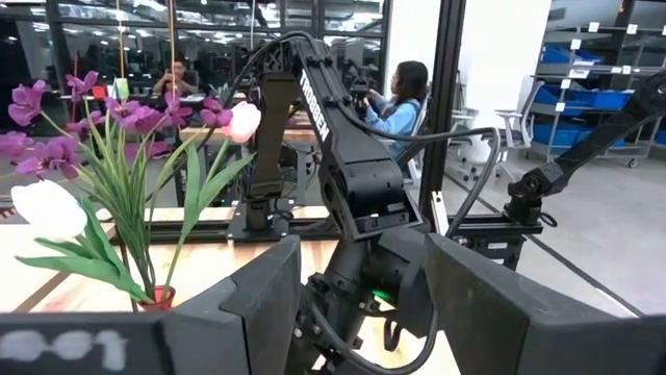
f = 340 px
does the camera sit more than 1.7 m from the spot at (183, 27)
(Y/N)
Y
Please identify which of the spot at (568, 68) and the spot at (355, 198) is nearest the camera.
spot at (355, 198)
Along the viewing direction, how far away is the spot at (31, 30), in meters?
3.86
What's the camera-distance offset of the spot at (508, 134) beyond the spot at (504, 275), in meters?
3.68
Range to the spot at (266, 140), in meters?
0.56
